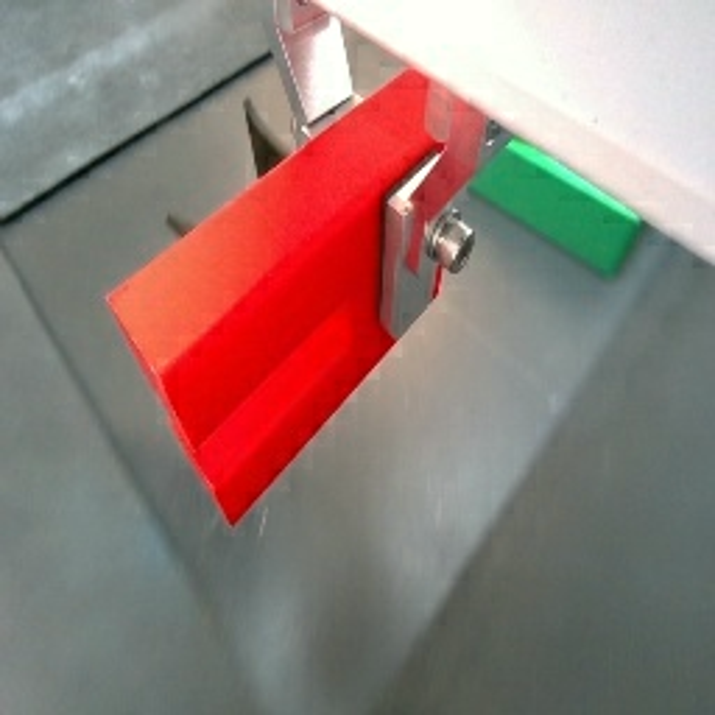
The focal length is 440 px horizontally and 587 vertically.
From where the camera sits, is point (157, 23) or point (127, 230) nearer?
point (127, 230)

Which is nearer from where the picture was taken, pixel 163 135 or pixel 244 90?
pixel 163 135

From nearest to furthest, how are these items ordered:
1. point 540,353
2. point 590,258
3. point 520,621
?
point 520,621, point 540,353, point 590,258

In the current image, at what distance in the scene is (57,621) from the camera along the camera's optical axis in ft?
0.696

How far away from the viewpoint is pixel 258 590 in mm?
272

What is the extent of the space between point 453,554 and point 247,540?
5.28 inches

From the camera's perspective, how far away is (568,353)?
1.118ft

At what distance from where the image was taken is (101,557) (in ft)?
0.812

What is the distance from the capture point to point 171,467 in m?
0.314

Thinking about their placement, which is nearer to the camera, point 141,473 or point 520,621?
point 520,621

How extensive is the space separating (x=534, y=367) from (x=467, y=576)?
142 millimetres

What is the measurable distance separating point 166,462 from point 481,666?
231 mm

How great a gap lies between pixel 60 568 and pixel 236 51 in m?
0.504

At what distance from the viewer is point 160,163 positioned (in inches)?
19.20

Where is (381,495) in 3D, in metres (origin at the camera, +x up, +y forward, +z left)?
(-0.070, 0.295, -0.022)

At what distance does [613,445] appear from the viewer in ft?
0.836

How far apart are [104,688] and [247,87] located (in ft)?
1.684

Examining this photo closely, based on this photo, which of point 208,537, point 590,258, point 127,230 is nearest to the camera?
point 208,537

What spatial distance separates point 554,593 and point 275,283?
0.616ft

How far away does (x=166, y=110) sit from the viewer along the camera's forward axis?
520mm

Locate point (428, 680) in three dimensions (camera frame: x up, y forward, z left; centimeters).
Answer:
(-12.5, 22.3, -4.1)

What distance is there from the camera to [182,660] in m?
0.230

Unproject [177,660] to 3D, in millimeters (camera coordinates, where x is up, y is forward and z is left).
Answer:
(-120, 228, 91)
